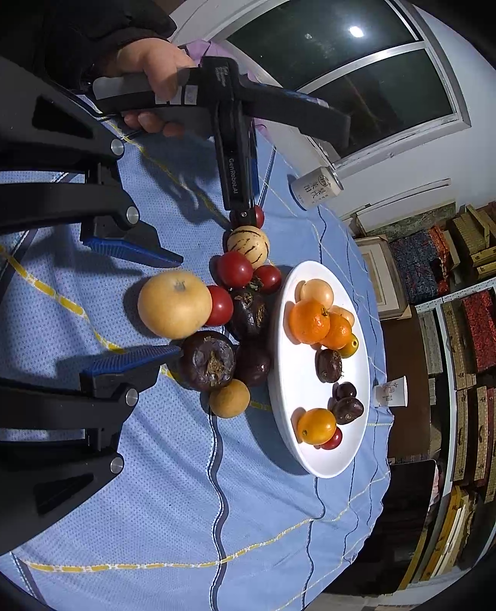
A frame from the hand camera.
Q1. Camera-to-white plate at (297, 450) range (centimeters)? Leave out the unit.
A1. 15.5

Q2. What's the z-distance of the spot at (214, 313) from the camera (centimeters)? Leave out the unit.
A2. 15.5

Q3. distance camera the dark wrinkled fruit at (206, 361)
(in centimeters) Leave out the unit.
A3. 13.9

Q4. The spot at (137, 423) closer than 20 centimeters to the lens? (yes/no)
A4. yes

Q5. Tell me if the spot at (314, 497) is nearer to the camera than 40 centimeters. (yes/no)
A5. yes

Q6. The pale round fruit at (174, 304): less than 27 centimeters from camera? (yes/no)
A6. yes

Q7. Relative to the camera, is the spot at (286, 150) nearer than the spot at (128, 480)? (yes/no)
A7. no

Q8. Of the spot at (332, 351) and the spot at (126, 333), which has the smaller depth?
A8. spot at (126, 333)

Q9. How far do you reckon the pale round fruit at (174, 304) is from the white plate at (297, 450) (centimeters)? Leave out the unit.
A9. 14.3

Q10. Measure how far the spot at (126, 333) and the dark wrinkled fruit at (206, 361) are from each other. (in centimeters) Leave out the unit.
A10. 5.1

